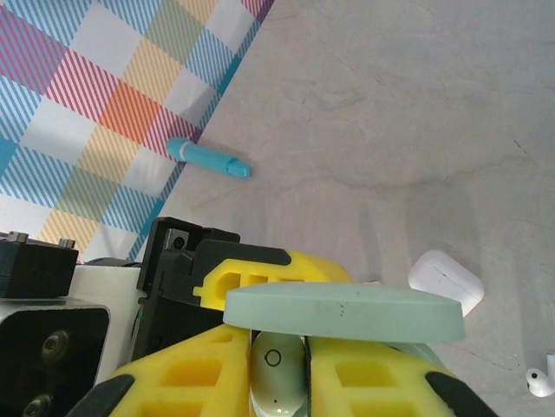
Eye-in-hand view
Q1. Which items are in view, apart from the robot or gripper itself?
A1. Patterned cloth, marker, rounded case, earbud, pale green object

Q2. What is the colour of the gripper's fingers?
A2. Yellow with black tips

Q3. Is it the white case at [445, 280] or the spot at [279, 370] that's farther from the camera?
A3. The white case lies farther out.

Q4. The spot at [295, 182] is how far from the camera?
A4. I'd say 47.5 centimeters.

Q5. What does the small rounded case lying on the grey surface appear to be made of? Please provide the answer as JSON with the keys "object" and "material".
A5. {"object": "small rounded case", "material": "plastic"}

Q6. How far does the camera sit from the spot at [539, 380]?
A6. The spot at [539, 380] sits about 24.2 centimeters away.

